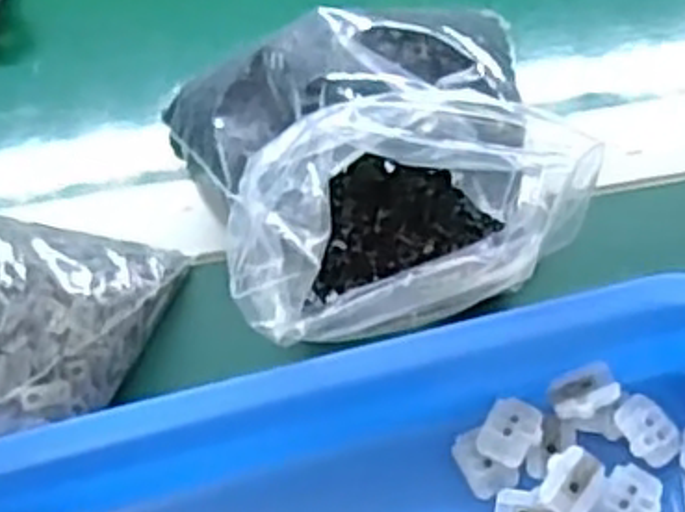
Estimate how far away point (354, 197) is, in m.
0.359
